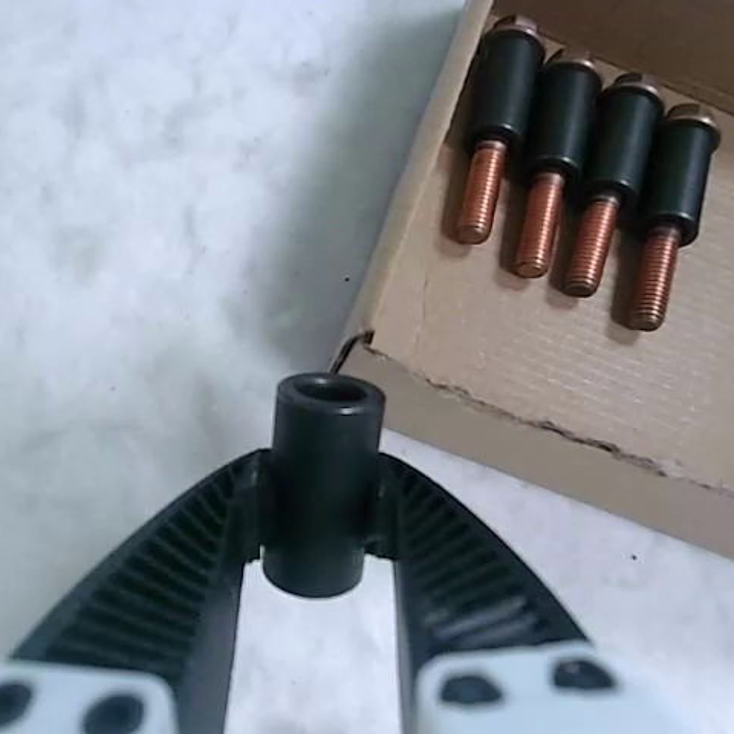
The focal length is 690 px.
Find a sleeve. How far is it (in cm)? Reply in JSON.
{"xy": [324, 444], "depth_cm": 11.8}
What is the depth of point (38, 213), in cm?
18.4
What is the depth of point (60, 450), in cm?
16.6
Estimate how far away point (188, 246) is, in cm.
18.8
